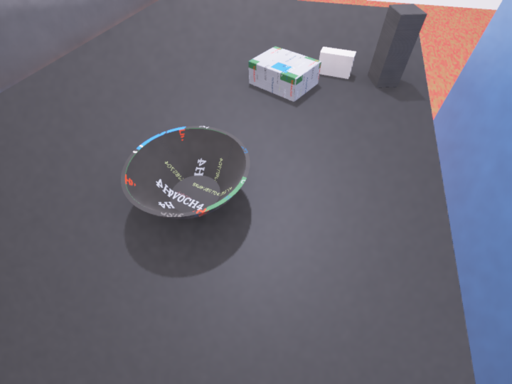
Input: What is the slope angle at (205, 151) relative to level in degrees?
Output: 54°
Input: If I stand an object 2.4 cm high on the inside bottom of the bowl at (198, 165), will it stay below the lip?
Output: yes
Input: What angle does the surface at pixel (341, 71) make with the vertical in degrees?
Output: 0°
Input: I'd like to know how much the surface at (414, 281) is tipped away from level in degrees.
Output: 0°
